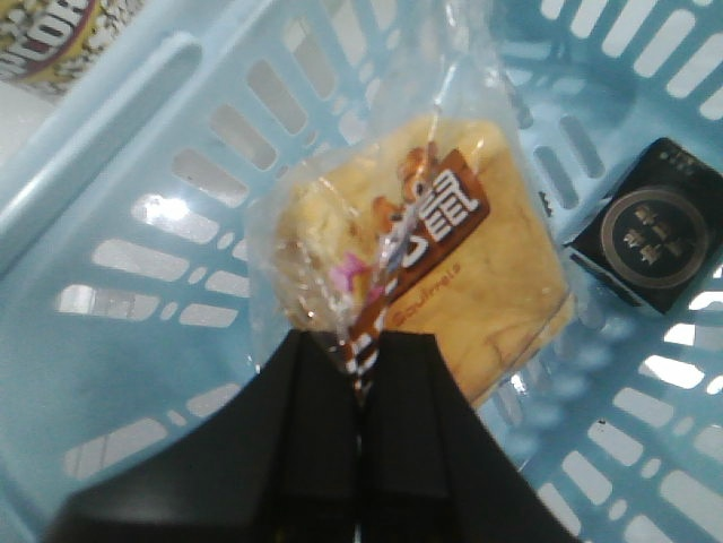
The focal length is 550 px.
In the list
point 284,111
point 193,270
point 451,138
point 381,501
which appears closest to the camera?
point 381,501

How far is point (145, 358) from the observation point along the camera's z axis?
0.225 meters

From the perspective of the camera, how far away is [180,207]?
19.8 cm

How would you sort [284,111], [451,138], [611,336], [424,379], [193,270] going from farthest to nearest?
[611,336], [193,270], [284,111], [451,138], [424,379]

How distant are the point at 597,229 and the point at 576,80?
0.305ft

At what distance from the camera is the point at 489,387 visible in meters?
0.147

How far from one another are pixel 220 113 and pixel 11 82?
19.3cm

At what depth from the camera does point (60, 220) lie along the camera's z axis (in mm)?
164

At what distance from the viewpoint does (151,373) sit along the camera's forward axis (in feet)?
0.742

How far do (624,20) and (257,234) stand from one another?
0.225 m

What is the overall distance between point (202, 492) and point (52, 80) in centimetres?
31.3

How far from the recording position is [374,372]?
102 mm

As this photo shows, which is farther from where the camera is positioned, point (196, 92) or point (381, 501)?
point (196, 92)

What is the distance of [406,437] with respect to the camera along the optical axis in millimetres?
82

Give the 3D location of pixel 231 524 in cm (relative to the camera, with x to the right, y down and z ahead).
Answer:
(-1.4, 3.0, 6.1)

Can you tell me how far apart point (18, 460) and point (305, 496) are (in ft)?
0.400

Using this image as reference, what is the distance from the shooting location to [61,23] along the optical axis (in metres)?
0.275

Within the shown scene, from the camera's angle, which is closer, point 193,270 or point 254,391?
point 254,391

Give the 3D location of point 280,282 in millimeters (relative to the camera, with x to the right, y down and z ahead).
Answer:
(-19, 8, 126)

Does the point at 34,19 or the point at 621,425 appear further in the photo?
the point at 34,19

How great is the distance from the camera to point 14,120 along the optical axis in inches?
14.58

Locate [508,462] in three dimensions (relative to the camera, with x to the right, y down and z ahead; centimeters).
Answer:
(2.1, 3.0, 7.8)

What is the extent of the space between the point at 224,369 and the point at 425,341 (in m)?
0.197
